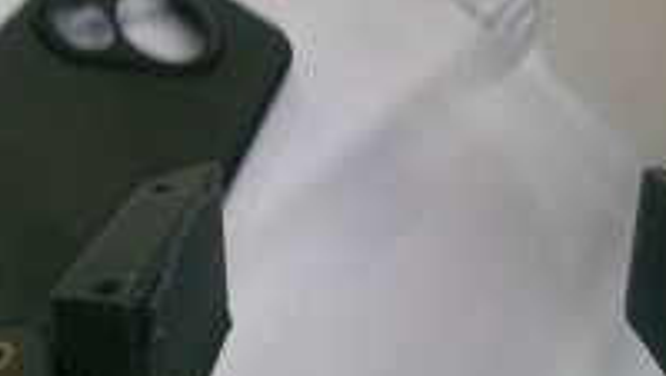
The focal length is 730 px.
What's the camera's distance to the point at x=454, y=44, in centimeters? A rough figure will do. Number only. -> 32
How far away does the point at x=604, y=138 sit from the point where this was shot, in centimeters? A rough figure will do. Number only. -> 35
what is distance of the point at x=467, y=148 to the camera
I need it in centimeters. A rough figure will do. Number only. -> 29
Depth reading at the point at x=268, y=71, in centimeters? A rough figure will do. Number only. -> 24
